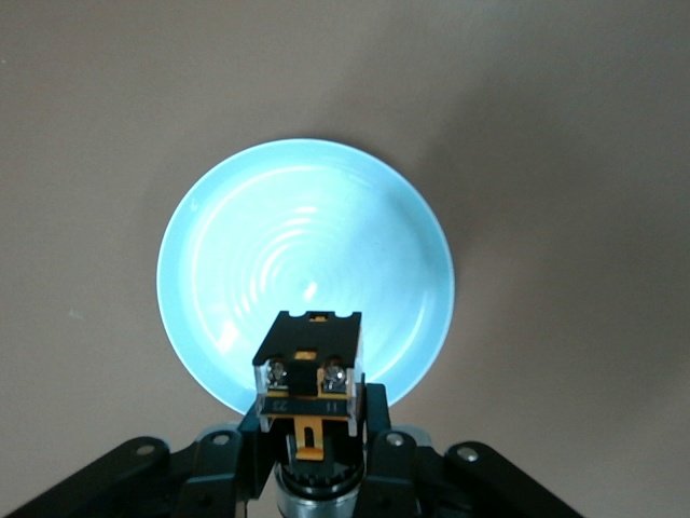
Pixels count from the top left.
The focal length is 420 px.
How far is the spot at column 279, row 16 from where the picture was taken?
The depth is 24.8 centimeters.

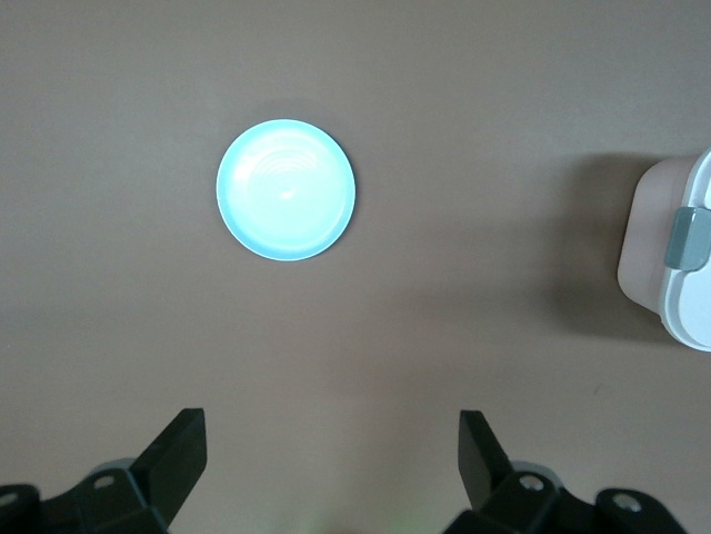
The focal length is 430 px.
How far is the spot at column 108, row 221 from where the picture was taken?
The depth is 60.3 centimeters.

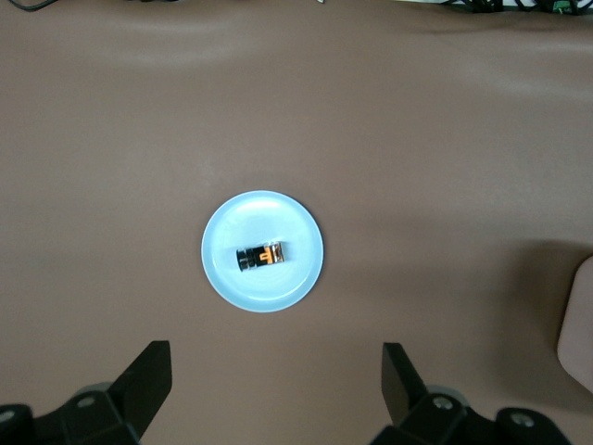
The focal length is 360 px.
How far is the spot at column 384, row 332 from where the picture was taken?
The depth is 56.1 centimeters.

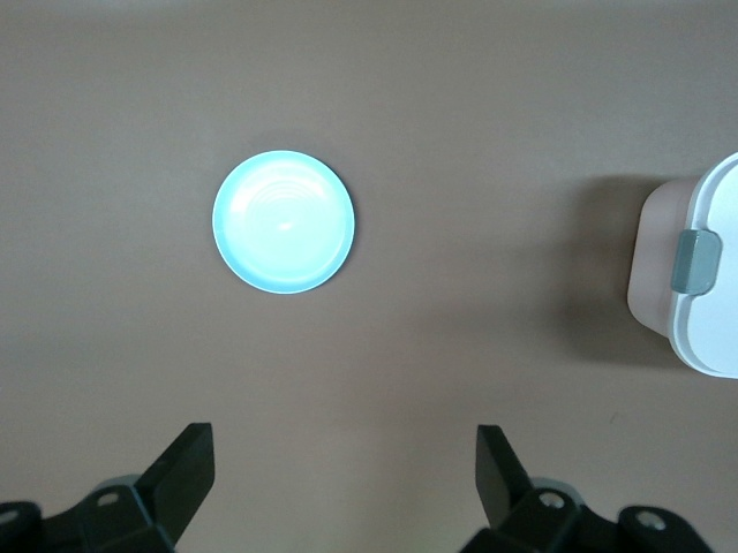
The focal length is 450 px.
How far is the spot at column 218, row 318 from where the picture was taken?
The depth is 62.1 centimeters.

